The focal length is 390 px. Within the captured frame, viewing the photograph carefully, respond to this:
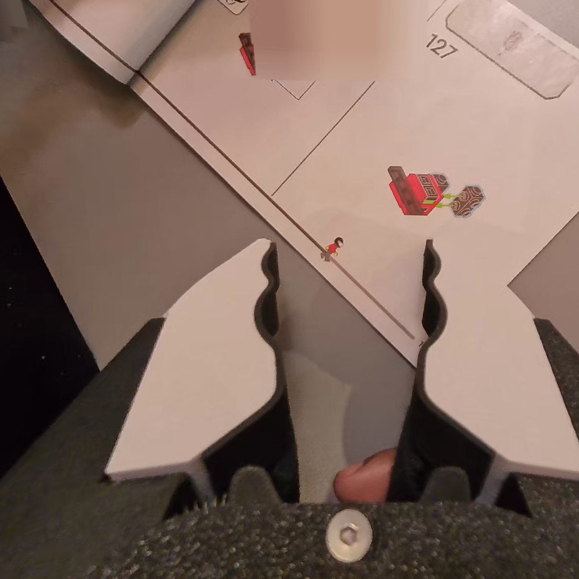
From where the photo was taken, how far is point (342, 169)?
0.503 ft

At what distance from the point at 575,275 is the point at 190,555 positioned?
135 mm

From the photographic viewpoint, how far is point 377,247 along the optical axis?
5.78 inches

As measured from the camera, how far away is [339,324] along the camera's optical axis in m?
0.15

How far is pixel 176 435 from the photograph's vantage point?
0.07m

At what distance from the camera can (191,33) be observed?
18.1cm

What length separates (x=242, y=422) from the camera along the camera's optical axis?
0.235ft

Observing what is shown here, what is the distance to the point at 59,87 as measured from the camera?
211 millimetres

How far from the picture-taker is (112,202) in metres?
0.20

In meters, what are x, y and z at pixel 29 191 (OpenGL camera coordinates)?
(-0.124, 0.050, -0.215)

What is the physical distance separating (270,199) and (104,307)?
0.302 ft

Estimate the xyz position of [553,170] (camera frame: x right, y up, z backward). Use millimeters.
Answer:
(95, 43, -123)

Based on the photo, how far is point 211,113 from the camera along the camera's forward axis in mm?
177

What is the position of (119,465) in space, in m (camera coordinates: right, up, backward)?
(-0.026, -0.027, -0.069)
